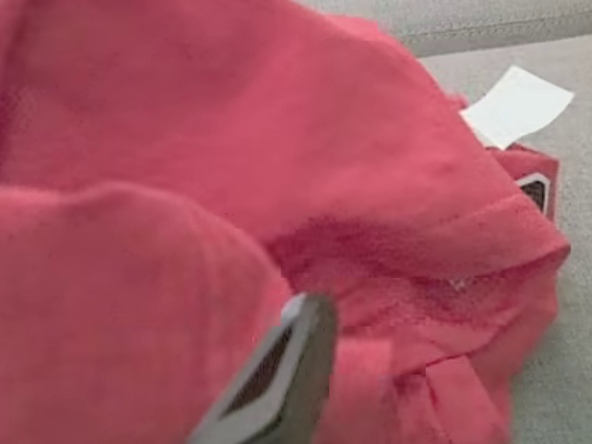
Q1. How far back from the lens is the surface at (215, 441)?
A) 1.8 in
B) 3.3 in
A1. B)

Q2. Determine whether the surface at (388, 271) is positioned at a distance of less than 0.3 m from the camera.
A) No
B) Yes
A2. B)

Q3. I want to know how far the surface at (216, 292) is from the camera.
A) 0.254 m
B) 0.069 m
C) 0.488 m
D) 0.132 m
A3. D)

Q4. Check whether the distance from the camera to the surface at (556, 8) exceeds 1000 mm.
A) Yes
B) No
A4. B)

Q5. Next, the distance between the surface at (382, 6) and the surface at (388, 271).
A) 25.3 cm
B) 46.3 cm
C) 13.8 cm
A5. B)

